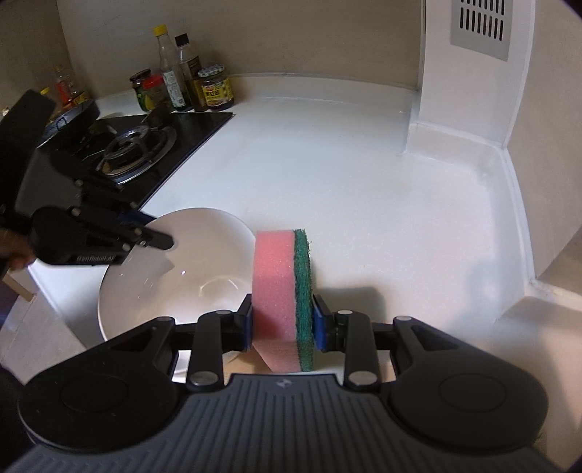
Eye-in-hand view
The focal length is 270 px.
Input: Roughly how much farther back than the spot at x=427, y=266 is the spot at x=276, y=42?
(A) 0.195 m
(B) 0.416 m
(C) 0.091 m
(D) 0.887 m
Output: (A) 0.195 m
Input: Roughly how much farther back than the spot at x=465, y=213 is the spot at x=282, y=122?
(A) 0.186 m
(B) 0.311 m
(C) 0.067 m
(D) 0.111 m
Output: (A) 0.186 m
Input: Roughly how much farther back than the spot at x=200, y=271 is the spot at x=267, y=209?
(A) 0.063 m
(B) 0.038 m
Output: (A) 0.063 m
Input: what is distance of the spot at x=148, y=271 to the camera
(A) 0.244 m
(B) 0.156 m
(C) 0.381 m
(D) 0.100 m
Output: (A) 0.244 m
